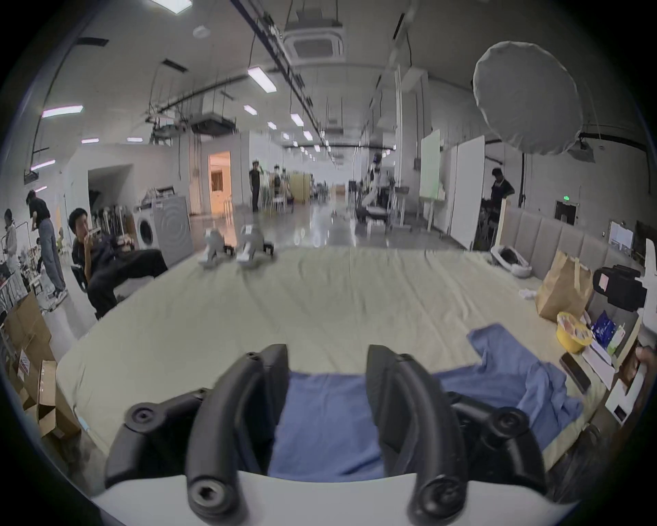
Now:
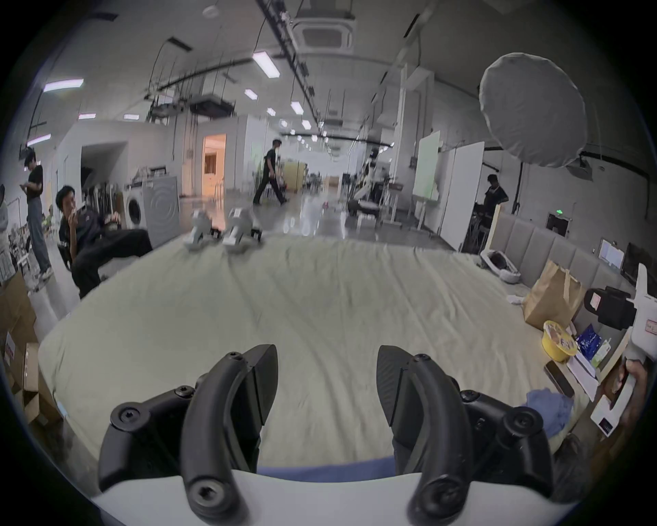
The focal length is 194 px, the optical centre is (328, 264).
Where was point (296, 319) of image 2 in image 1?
[312, 329]
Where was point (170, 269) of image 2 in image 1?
[186, 287]
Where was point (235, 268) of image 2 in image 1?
[251, 283]
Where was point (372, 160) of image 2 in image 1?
[376, 166]
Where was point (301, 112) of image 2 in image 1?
[301, 123]
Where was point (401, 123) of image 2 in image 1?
[401, 125]
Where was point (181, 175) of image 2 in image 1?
[189, 194]
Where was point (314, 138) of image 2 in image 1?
[317, 148]
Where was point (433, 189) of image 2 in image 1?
[439, 189]
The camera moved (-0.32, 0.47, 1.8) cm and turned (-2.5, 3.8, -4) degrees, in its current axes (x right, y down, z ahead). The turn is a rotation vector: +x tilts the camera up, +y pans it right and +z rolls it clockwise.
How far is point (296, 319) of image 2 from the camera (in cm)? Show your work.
Same point in image 1: (312, 329)
Lens distortion: small
With the camera's turn undone = (312, 329) rotated by (2.5, -3.8, 4) degrees = (295, 319)
Shift in x = 295 − 296 = -1 px, too small to triangulate
Estimated depth ≈ 45.0 cm
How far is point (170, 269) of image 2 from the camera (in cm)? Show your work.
Same point in image 1: (186, 287)
Lens distortion: too large to triangulate
Estimated depth ≈ 57.3 cm
